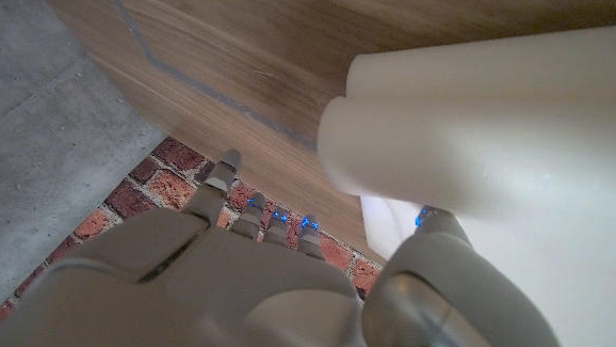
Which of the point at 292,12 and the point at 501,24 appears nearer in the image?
the point at 501,24

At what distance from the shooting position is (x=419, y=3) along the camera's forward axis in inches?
4.86

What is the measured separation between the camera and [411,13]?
0.421 ft

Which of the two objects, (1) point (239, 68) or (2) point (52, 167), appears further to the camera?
(2) point (52, 167)

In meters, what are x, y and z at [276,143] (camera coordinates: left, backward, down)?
(0.042, -0.317, -0.036)

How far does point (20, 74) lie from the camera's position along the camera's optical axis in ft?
1.22

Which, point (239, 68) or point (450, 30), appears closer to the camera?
point (450, 30)

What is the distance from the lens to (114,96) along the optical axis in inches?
19.92

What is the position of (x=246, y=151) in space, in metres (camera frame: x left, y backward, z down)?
(0.102, -0.391, -0.033)

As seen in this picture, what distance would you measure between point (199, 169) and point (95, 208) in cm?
22.6

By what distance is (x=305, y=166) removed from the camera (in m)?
0.32

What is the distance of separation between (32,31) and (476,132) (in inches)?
23.23

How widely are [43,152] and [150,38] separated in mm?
371

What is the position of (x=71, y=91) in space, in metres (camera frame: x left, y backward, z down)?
(0.443, -0.438, -0.141)

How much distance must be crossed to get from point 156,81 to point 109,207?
293 mm

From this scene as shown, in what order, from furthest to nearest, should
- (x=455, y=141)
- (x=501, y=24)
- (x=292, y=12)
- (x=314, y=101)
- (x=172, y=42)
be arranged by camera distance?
1. (x=172, y=42)
2. (x=314, y=101)
3. (x=292, y=12)
4. (x=501, y=24)
5. (x=455, y=141)

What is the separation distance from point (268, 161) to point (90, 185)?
0.48 m

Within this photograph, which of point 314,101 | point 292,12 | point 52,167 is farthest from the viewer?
point 52,167

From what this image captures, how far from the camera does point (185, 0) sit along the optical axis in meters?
0.20

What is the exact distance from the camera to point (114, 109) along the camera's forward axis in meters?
0.52

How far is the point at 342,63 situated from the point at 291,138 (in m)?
0.13

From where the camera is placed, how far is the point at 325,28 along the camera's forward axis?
15.9 centimetres

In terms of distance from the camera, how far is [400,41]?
0.14 metres
